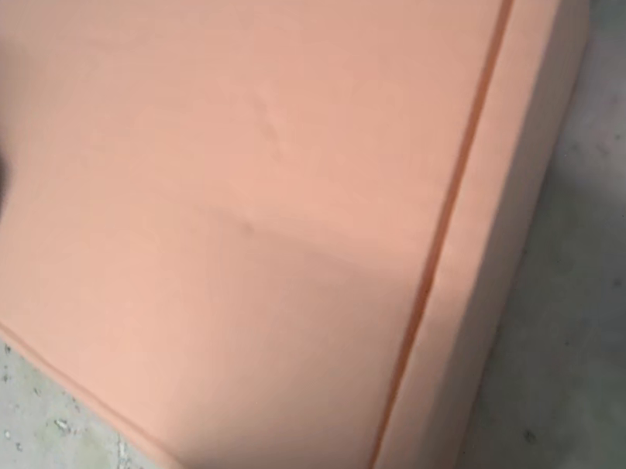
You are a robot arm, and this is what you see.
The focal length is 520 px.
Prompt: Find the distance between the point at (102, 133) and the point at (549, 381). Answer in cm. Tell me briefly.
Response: Around 11.0 cm.

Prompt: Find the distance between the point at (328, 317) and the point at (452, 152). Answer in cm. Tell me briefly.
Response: Around 3.3 cm.

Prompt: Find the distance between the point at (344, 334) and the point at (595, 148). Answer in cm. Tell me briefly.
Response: Around 6.3 cm.

